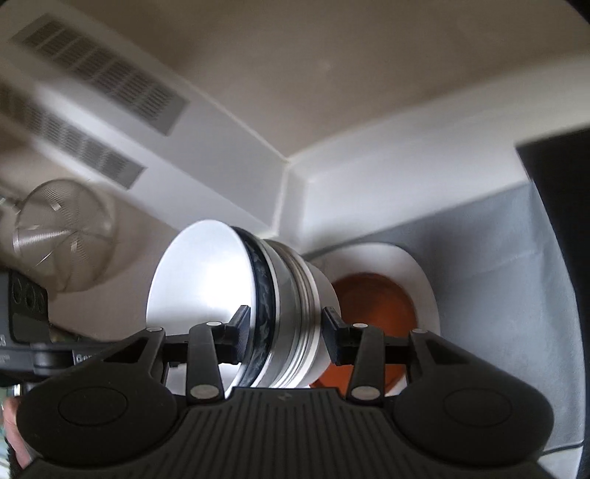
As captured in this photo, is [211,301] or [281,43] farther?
[281,43]

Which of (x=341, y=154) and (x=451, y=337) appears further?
(x=341, y=154)

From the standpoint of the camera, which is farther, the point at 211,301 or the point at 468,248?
the point at 468,248

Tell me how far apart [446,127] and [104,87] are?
0.471 meters

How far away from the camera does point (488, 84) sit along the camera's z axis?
244 mm

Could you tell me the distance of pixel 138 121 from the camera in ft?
0.923

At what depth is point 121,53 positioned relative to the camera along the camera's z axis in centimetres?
25.8

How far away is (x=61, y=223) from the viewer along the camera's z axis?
27.0cm

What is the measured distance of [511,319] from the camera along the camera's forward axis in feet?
0.618

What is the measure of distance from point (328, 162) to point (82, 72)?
1.336 ft

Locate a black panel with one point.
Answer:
(561, 177)

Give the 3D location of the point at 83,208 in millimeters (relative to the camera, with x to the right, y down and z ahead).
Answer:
(-275, -51, 293)

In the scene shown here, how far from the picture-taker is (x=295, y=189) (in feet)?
1.554

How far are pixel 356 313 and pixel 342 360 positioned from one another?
0.220 m

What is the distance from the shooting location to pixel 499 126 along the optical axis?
26.3cm

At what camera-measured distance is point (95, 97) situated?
23.7 centimetres

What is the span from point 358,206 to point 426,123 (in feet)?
0.542

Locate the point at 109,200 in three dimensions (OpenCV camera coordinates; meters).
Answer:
(-0.274, -0.071, 0.355)
